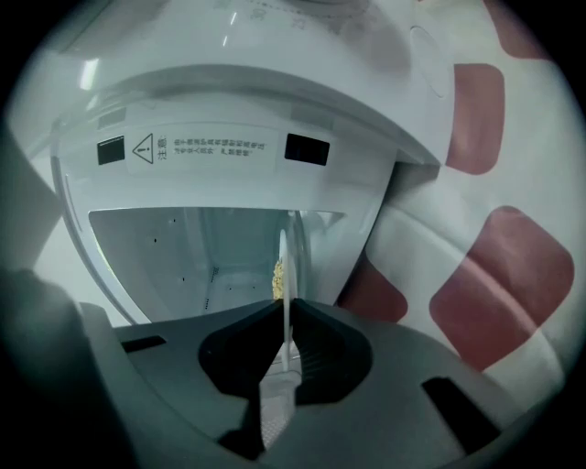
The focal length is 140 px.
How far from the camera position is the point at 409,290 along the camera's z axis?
3.12 inches

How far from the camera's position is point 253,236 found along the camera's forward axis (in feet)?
1.23

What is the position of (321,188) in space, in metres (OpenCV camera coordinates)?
(0.016, -0.025, 0.074)

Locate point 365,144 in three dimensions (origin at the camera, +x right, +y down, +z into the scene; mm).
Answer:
(41, -49, 64)

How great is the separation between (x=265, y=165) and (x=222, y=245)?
36.0cm

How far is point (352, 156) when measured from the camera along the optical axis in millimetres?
67

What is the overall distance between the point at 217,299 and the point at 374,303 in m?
0.34

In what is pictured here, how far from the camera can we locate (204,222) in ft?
1.01

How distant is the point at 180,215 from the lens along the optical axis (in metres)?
0.22

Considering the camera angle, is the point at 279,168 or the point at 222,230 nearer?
the point at 279,168

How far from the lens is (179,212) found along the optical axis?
22.0cm

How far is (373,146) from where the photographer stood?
0.213 feet

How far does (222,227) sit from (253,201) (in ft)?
1.04

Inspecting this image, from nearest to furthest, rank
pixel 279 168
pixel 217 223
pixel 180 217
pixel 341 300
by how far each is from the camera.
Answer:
pixel 279 168
pixel 341 300
pixel 180 217
pixel 217 223

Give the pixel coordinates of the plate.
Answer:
[285,267]

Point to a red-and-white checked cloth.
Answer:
[486,275]

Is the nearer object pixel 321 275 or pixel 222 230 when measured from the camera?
pixel 321 275

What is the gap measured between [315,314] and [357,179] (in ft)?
0.28

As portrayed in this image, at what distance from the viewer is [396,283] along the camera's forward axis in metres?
0.09
